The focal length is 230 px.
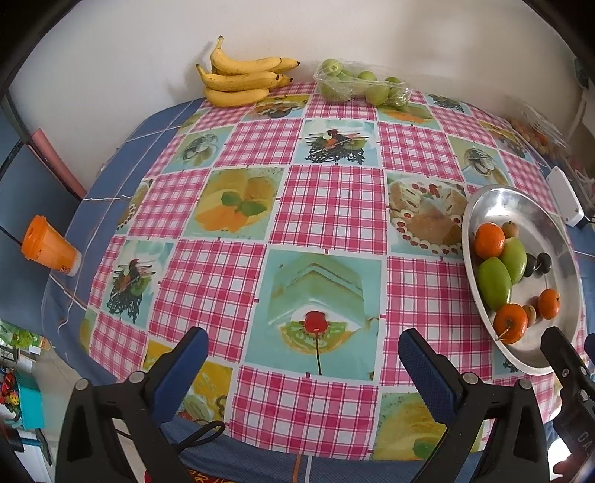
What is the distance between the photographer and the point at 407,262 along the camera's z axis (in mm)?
211

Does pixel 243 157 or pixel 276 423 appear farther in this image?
pixel 243 157

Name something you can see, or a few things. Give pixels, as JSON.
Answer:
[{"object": "orange-lidded cup", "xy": [46, 247]}]

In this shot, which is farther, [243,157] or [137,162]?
[137,162]

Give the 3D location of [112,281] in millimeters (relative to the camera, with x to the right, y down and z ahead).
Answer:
(-274, 29, 248)

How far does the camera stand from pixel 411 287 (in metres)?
0.200

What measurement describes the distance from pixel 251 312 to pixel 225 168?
0.219 metres

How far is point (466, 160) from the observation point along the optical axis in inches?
10.33

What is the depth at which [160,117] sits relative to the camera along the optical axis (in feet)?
1.584

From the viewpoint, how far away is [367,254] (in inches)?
8.69

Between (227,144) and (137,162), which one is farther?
(137,162)

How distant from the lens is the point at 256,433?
0.512 ft

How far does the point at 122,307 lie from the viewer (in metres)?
0.229

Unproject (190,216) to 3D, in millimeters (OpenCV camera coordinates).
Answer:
(-147, -60, 275)

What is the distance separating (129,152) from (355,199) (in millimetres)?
579

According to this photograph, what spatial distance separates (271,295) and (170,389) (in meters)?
0.153

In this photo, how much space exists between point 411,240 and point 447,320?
9.1 centimetres

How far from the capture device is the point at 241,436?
0.510 ft
